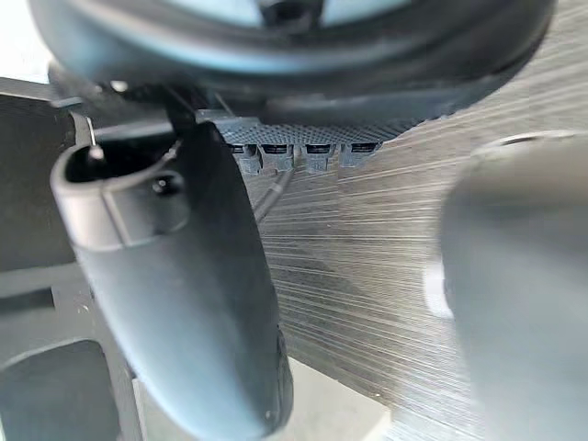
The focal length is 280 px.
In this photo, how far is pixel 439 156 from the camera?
60.8 cm

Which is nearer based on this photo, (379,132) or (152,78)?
(152,78)

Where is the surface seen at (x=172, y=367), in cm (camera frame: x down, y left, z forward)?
(3.1, 2.8, 6.0)

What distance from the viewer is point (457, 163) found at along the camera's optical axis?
58.0cm

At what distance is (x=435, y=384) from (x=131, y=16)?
846 millimetres

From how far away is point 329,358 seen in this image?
93.3cm

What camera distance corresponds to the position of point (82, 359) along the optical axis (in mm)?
389

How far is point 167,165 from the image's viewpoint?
50mm

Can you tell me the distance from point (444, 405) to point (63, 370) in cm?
77.0

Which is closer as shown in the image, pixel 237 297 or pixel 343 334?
pixel 237 297

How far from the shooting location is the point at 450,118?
582 mm

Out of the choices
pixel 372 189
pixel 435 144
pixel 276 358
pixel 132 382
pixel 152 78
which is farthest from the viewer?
pixel 372 189

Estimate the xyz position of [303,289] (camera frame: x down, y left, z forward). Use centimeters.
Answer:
(23.9, -1.5, 98.9)

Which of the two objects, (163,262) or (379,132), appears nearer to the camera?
(163,262)

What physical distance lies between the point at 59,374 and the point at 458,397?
768 millimetres

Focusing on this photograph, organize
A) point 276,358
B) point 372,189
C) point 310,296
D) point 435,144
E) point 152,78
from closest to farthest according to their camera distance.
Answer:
point 152,78 < point 276,358 < point 435,144 < point 372,189 < point 310,296

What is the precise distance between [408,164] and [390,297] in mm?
346

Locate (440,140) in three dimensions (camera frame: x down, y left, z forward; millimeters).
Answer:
(-179, -305, 602)

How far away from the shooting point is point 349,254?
82.6cm

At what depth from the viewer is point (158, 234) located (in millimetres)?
51

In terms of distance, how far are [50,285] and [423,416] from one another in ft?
2.763

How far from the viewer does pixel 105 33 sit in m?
0.044

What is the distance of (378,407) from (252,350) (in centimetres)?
90.6
